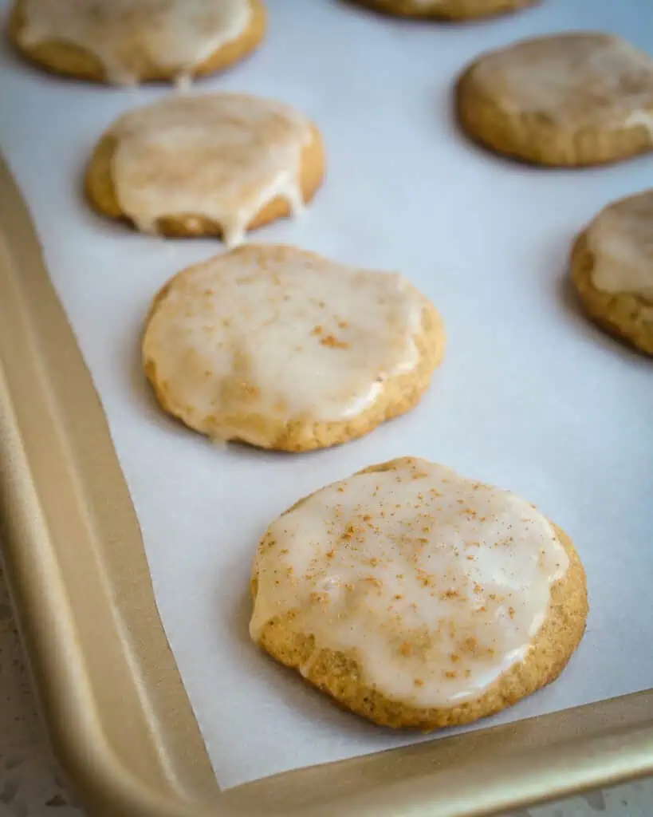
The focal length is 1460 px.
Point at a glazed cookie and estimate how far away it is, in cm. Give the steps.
Location: (418, 594)
Opposite edges: (252, 578), (585, 612)
Apparent size = √((585 - 252)² + (612 - 578)²) = 335 px
Physical size ≈ 6.8 cm
Distance = focal length × physical size / apparent size = 1460 × 6.8 / 335 = 29.6 cm
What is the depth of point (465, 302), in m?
0.38
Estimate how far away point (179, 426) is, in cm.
34.3
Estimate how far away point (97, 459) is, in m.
0.33
